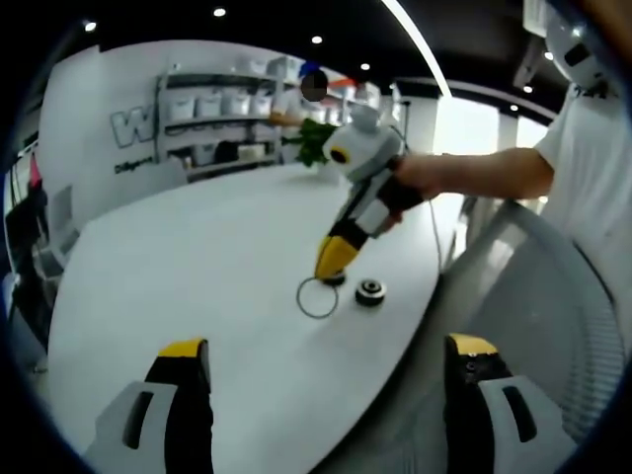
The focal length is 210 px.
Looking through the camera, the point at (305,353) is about 20.9 centimetres away.
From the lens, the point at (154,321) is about 21.0 centimetres away.
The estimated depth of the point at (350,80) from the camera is 316.9 centimetres.
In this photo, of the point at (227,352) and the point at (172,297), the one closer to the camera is the point at (227,352).
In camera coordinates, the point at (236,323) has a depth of 23.7 centimetres.
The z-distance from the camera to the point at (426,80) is 317.3 centimetres.
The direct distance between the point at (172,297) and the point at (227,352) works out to 14.5 centimetres.
